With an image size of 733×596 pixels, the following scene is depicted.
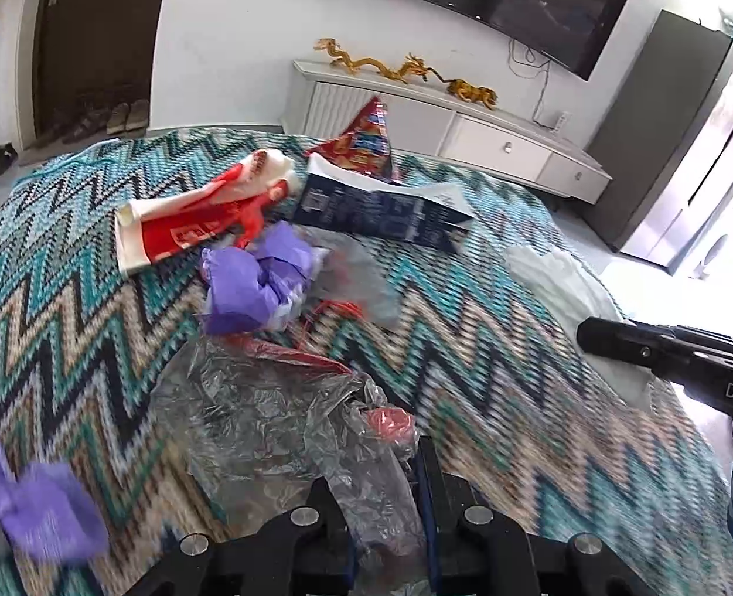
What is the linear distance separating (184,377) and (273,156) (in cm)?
17.0

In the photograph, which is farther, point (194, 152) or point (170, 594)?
point (194, 152)

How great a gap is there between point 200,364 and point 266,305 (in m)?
0.033

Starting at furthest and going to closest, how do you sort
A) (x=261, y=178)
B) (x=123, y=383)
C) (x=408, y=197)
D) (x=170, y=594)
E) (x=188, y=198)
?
(x=408, y=197)
(x=261, y=178)
(x=188, y=198)
(x=123, y=383)
(x=170, y=594)

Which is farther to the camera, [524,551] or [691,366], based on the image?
[691,366]

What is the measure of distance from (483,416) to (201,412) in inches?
5.22

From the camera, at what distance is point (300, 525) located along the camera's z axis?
2.56 inches

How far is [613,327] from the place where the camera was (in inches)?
5.72

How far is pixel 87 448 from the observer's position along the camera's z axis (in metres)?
0.105

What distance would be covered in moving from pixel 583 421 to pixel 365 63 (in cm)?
145.7

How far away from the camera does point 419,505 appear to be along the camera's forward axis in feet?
0.261

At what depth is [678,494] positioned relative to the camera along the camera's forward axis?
0.154m

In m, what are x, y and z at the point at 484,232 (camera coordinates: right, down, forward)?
(0.105, -0.061, 0.312)

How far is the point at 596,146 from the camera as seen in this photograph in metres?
1.832

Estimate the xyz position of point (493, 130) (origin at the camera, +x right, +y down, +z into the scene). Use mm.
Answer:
(537, -763, 1410)

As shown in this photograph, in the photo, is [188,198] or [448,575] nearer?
[448,575]

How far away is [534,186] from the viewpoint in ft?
5.552

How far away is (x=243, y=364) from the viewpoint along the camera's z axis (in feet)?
0.386

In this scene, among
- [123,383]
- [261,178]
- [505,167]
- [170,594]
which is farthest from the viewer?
[505,167]

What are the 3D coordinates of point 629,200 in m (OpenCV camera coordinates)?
(1.509, -0.644, 1.655)

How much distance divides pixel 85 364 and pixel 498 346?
228mm

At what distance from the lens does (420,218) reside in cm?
25.5
